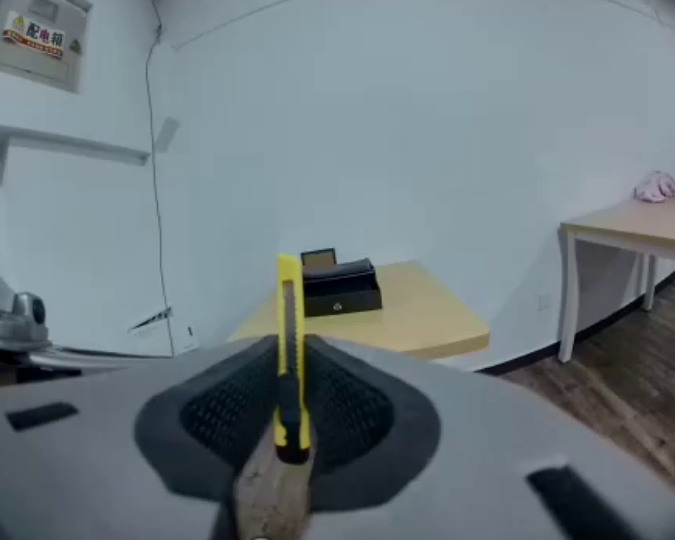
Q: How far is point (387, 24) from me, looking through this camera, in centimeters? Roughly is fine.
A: 73 cm
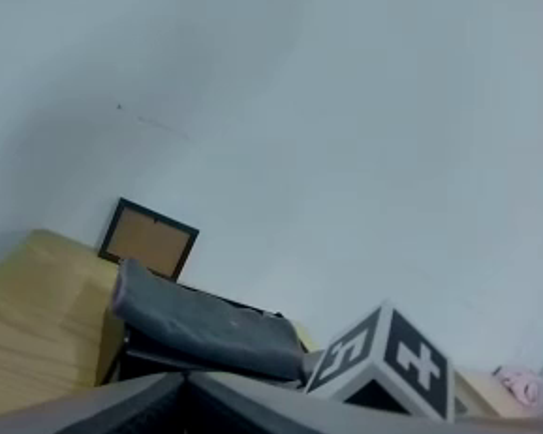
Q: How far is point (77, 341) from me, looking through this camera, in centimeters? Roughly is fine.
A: 24 cm
